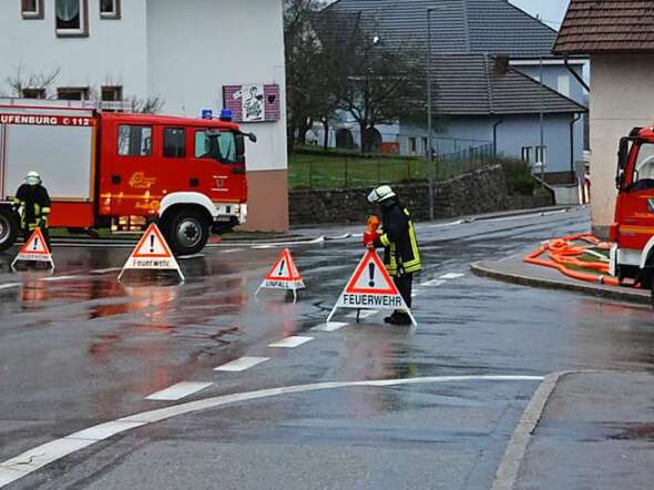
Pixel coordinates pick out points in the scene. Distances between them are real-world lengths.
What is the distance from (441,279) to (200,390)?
14518mm

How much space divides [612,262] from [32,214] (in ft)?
37.7

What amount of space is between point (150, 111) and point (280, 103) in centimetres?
444

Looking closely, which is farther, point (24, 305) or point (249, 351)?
point (24, 305)

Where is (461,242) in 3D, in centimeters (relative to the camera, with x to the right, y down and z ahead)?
(322, -7, 4053)

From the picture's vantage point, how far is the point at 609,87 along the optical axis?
127 feet

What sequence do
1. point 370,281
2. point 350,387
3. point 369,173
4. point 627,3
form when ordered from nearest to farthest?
point 350,387 < point 370,281 < point 627,3 < point 369,173

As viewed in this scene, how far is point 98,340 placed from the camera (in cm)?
1819

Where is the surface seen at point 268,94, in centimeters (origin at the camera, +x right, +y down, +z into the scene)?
(-158, -407, 4593)

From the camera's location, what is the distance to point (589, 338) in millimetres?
19976

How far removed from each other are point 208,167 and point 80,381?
1926cm

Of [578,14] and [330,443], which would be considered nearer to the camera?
[330,443]

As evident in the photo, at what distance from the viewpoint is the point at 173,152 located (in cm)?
3382

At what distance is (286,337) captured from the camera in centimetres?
1890

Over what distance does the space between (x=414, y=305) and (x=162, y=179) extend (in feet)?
37.8

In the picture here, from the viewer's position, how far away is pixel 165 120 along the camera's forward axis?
33.8 metres

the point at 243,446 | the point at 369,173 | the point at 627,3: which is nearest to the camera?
the point at 243,446

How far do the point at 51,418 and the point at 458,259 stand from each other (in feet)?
70.4

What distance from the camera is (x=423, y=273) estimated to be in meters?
30.2

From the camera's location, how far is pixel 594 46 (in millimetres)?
37763

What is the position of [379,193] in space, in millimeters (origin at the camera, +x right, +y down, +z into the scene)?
(644, -630, 20746)

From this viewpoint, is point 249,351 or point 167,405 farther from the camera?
point 249,351

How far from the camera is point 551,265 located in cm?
3031
